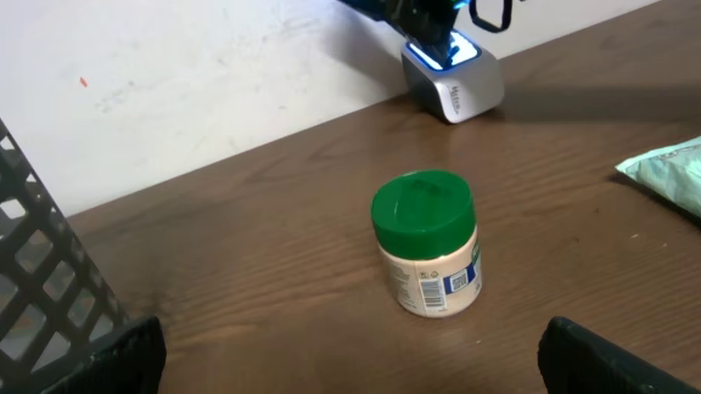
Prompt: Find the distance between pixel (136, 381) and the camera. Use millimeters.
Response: 87mm

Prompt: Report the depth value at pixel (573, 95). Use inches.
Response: 18.9in

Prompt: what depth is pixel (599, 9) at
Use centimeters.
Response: 63.1cm

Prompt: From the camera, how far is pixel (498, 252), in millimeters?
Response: 313mm

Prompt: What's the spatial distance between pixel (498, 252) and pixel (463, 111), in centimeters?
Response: 23.3cm

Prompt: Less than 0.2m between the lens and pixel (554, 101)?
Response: no

